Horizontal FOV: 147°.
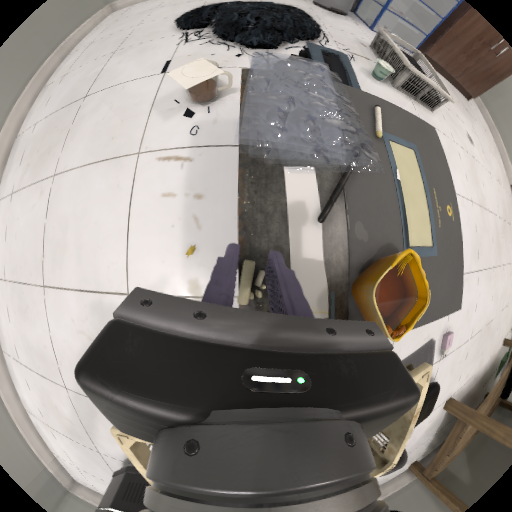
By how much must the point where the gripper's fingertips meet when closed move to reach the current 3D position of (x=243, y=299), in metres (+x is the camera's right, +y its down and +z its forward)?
(-0.010, 0.042, 0.017)

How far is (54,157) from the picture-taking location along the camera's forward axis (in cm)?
30.9

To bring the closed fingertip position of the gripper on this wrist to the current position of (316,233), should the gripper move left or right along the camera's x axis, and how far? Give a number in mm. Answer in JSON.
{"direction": "right", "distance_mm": 74}

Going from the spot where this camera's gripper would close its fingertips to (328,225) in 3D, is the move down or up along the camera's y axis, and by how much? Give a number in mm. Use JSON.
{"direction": "up", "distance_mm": 40}

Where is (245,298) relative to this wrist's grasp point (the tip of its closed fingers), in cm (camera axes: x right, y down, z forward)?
(-0.8, 4.1, 1.8)

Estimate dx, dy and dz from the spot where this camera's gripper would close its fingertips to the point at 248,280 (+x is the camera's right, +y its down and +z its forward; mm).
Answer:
(-5, 23, 19)

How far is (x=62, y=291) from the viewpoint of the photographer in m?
0.307

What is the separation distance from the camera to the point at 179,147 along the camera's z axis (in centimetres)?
35.2

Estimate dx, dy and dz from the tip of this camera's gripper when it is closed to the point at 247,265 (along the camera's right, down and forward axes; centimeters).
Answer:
(-0.6, 0.7, 2.0)

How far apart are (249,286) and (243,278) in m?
0.011

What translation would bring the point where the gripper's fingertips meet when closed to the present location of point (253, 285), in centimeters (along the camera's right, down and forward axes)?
(0.0, 3.0, 3.1)

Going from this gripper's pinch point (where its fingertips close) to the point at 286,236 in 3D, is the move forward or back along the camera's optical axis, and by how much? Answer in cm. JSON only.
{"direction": "forward", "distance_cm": 3.7}

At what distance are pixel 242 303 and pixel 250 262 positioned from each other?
1.72 inches

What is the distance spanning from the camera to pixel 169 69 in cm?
35.5

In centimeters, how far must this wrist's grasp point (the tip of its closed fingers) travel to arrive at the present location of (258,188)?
8.9

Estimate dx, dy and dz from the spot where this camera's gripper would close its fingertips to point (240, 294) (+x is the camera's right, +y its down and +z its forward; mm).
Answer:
(-13, 37, 19)

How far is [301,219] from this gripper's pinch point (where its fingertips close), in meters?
0.082

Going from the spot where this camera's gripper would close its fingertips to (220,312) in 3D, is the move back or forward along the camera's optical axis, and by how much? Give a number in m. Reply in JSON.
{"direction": "back", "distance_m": 0.116}

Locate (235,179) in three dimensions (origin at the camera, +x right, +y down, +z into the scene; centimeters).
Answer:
(-3.9, -14.7, 36.1)
